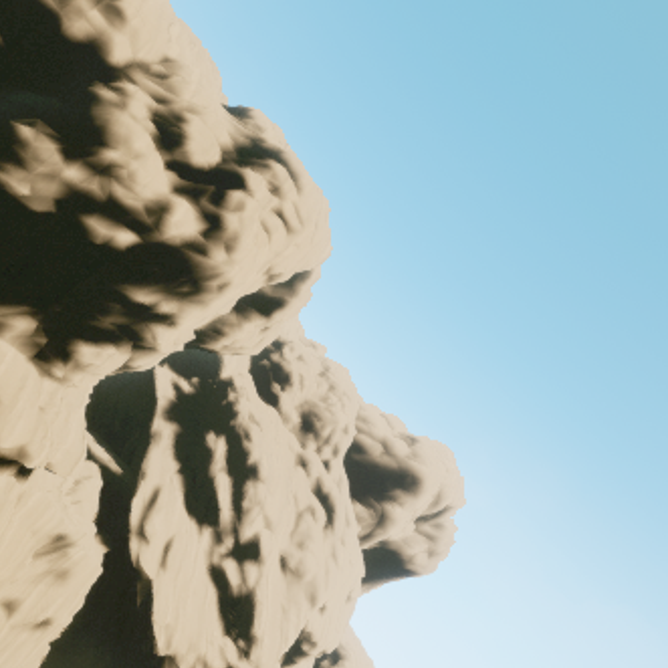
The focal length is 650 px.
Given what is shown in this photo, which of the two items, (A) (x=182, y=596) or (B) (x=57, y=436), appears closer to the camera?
(B) (x=57, y=436)

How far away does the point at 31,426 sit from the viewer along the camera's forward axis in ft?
81.3

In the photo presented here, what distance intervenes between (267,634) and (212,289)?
84.8 feet

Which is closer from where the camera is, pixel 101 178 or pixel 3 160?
pixel 3 160

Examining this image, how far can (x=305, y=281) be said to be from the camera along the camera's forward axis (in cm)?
4056

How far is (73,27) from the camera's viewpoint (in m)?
29.4

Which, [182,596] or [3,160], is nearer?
[3,160]

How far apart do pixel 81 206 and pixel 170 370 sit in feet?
87.9

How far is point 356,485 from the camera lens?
71.5 metres

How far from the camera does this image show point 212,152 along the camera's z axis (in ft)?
98.6

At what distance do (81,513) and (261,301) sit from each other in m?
16.2

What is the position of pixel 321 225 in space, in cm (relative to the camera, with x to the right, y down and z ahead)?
(-91, -574, 3530)

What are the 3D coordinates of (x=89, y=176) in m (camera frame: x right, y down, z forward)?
(-10.04, -6.37, 25.65)

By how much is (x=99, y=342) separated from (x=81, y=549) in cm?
1063

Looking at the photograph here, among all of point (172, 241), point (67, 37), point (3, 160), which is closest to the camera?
point (3, 160)

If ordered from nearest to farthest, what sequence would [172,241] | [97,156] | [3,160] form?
[3,160], [97,156], [172,241]

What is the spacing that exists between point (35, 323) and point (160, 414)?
22.3 m

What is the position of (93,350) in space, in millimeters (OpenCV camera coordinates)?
(-10632, 724, 27177)

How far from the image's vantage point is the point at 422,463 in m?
76.1

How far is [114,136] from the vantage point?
2646cm

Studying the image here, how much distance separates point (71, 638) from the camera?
3489cm

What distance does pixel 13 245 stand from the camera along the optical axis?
2481 centimetres

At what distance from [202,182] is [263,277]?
612 centimetres
